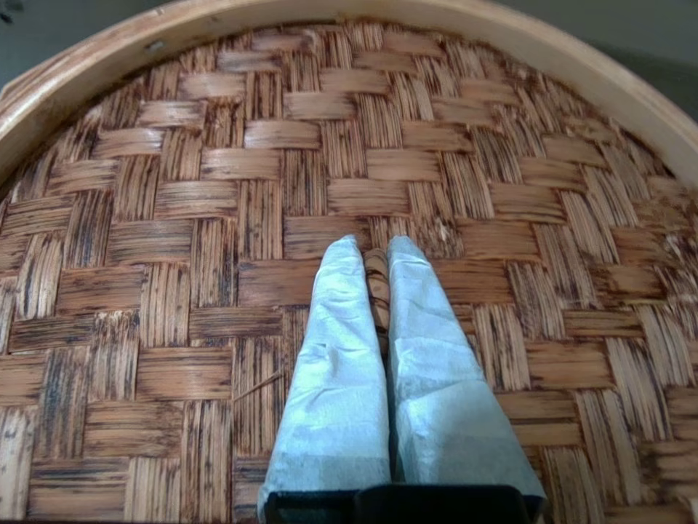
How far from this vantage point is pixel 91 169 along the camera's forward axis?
149mm

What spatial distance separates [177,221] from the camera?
0.465ft

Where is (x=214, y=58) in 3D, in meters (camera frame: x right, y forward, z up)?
(-0.050, 0.172, 0.075)

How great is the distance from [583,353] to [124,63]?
0.582 ft

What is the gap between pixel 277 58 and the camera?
174 mm

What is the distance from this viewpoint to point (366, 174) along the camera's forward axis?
153 mm

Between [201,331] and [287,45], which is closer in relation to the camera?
[201,331]

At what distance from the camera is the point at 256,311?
131mm

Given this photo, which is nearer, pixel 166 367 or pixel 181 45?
pixel 166 367

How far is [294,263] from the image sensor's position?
0.452ft

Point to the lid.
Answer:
(190,218)

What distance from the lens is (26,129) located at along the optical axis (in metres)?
0.149

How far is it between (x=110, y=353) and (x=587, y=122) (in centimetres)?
17.1

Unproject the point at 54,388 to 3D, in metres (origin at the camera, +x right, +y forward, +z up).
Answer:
(-0.079, 0.122, -0.034)

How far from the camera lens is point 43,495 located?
112mm

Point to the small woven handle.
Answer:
(376, 280)

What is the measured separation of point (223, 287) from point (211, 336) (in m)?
0.015

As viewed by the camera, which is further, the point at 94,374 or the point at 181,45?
the point at 181,45

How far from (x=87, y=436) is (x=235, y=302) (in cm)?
5.0
